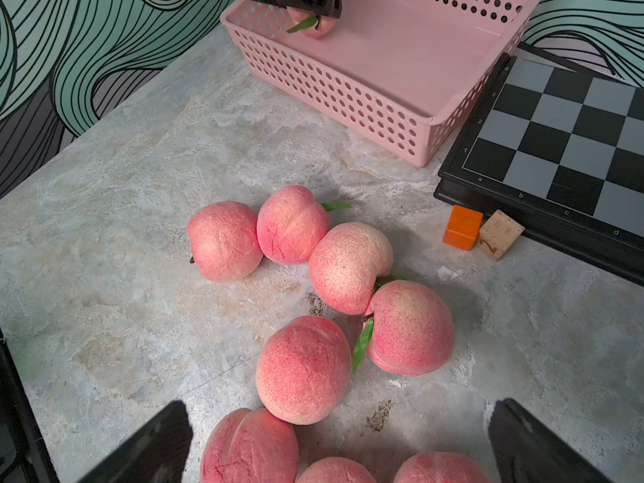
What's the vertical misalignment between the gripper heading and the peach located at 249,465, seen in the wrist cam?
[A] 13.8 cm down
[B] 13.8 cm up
A
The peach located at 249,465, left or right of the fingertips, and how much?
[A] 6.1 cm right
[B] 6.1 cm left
B
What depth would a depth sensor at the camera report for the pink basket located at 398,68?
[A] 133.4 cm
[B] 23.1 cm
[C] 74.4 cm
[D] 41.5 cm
D
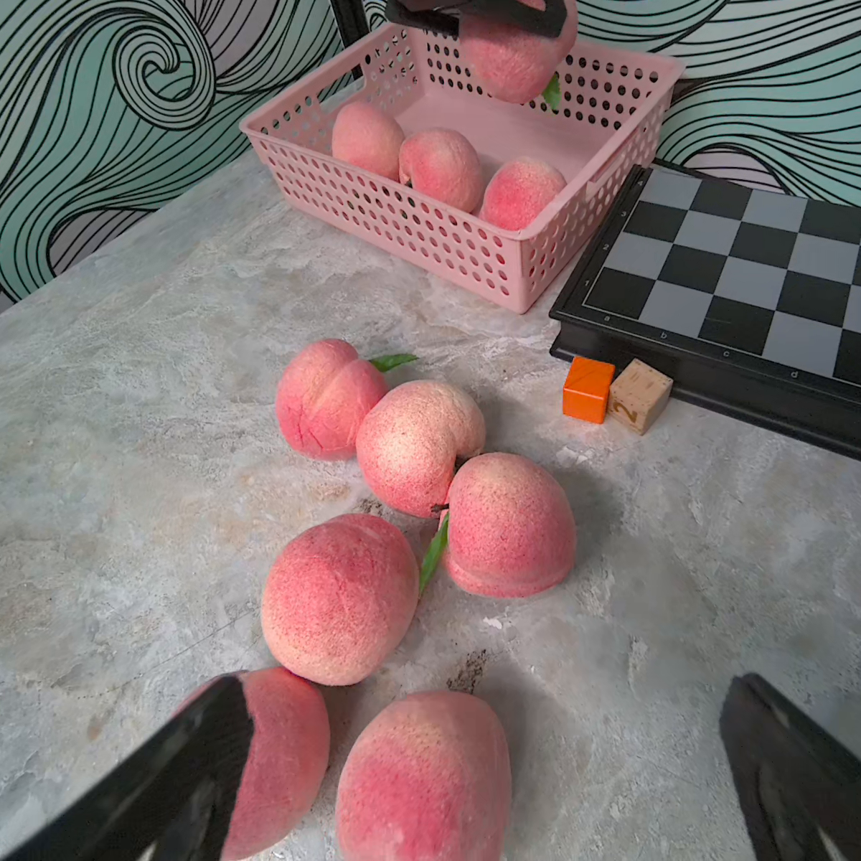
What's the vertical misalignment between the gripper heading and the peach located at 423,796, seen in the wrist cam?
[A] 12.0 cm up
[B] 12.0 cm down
B
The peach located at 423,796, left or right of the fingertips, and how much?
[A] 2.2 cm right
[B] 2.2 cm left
B
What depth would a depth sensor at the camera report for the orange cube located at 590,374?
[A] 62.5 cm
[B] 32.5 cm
B
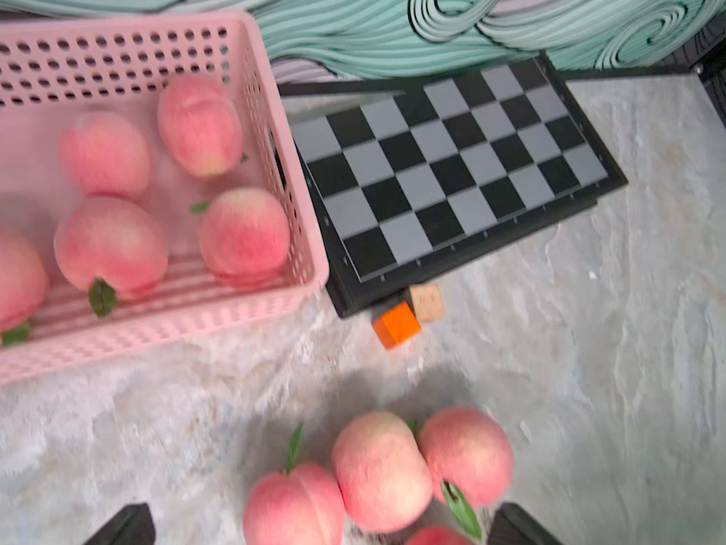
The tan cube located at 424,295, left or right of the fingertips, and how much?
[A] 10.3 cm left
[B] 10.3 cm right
B
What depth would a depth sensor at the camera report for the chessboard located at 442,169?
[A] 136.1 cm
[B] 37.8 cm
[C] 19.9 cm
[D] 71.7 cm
B
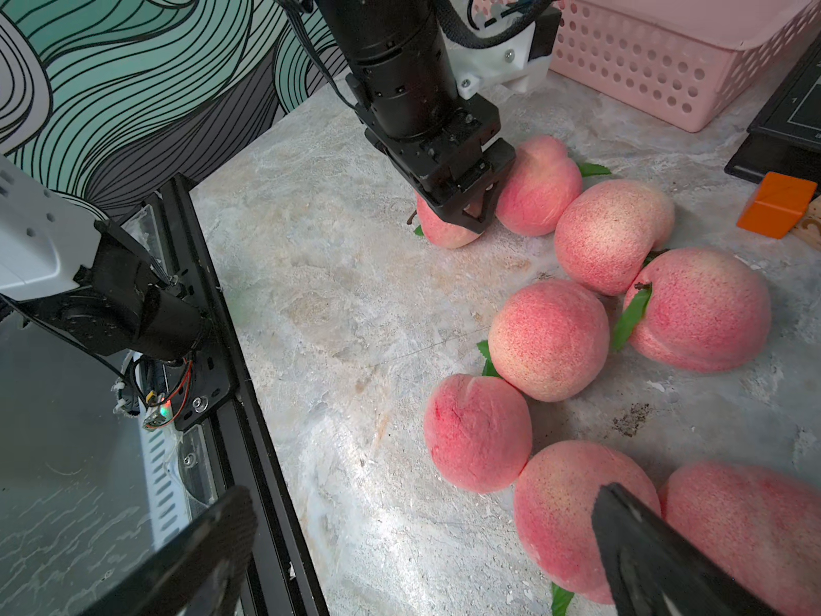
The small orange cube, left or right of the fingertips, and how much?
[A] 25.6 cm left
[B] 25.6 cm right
B
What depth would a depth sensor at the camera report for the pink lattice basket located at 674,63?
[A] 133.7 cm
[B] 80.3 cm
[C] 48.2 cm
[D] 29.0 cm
D
